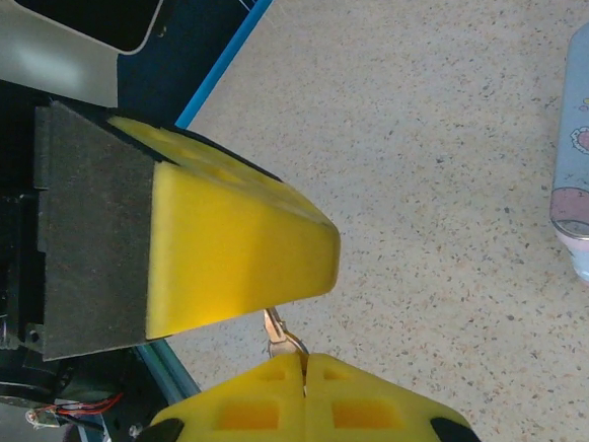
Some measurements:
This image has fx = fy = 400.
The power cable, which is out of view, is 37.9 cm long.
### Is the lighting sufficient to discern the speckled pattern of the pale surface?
Yes, the lighting is sufficient for the speckles to be clearly visible.

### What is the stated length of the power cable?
37.9 cm

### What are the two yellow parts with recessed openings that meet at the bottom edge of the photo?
The jaws of a gripper

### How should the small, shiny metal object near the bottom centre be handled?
It should be held gently but securely, as a small, smooth metal item may slip easily.

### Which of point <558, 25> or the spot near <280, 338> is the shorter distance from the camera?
The spot near <280, 338>

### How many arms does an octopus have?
An octopus has eight arms.

